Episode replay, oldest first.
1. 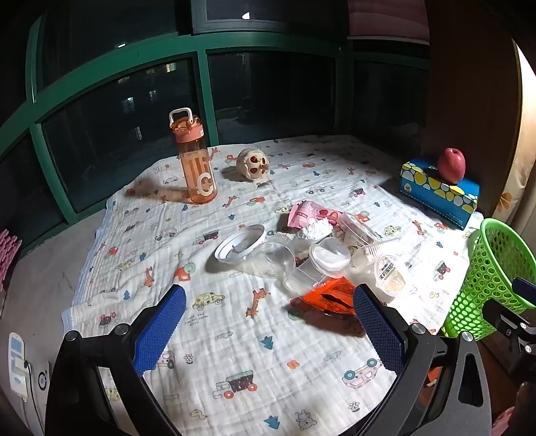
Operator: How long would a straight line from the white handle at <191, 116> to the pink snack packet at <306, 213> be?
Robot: 31 cm
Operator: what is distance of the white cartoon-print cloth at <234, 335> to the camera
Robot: 24 cm
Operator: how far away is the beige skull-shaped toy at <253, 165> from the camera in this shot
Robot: 52 cm
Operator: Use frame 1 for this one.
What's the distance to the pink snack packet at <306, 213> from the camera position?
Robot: 39 cm
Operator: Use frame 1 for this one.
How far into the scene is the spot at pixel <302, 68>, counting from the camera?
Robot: 63 cm
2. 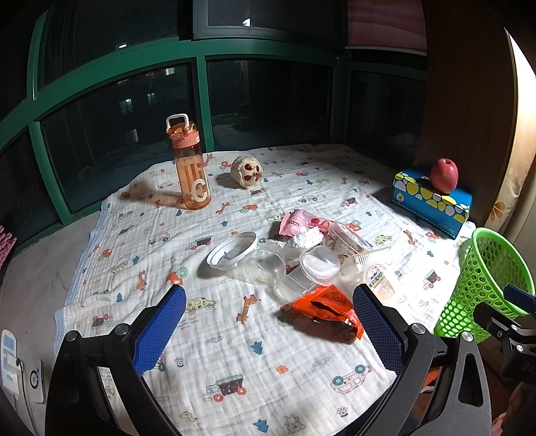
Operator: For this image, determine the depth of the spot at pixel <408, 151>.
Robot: 62 cm
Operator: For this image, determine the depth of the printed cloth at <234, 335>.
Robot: 25 cm
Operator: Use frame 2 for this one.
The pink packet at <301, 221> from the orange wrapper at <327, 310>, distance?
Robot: 20 cm
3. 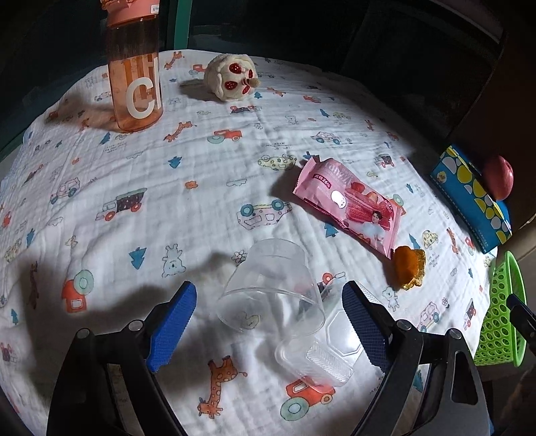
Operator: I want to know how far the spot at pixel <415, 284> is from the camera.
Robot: 17 cm
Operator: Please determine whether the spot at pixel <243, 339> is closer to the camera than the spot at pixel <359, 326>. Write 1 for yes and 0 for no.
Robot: 0
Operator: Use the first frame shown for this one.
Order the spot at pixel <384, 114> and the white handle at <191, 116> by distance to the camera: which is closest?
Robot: the white handle at <191, 116>
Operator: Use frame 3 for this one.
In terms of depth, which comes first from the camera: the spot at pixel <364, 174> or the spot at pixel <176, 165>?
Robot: the spot at pixel <176, 165>
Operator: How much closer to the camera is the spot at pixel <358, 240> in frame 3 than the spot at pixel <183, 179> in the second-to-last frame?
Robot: 25 cm
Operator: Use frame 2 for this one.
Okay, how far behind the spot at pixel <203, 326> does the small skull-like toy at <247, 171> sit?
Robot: 27 cm
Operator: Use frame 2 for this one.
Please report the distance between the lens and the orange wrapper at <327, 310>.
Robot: 24 cm
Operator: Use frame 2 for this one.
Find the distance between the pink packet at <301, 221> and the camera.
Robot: 40 cm
